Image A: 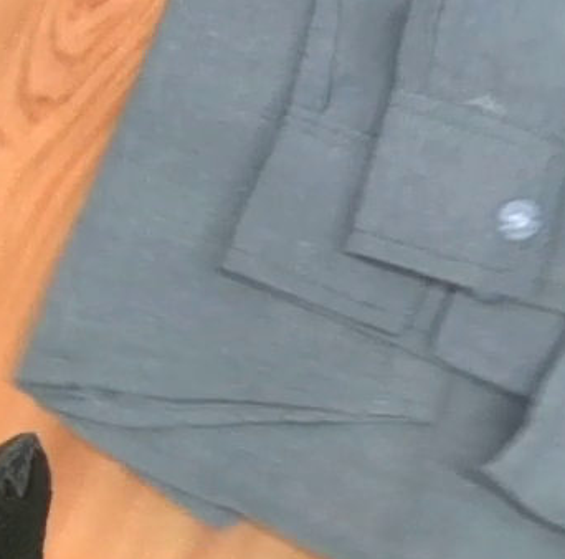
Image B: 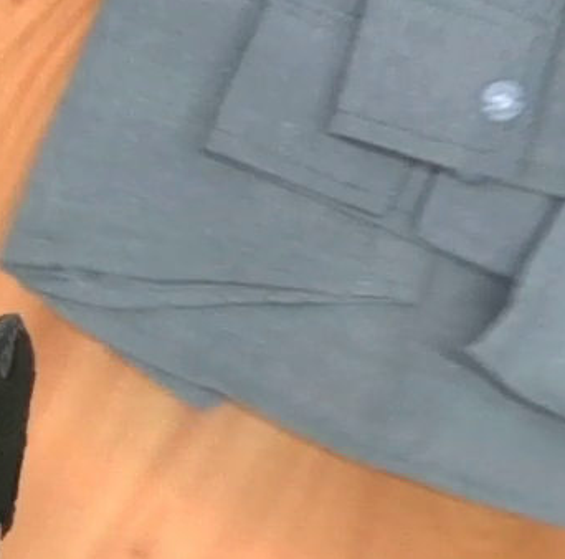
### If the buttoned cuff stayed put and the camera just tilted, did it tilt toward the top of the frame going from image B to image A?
Yes

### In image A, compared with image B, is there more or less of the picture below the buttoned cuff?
Less

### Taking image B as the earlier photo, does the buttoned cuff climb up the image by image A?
No

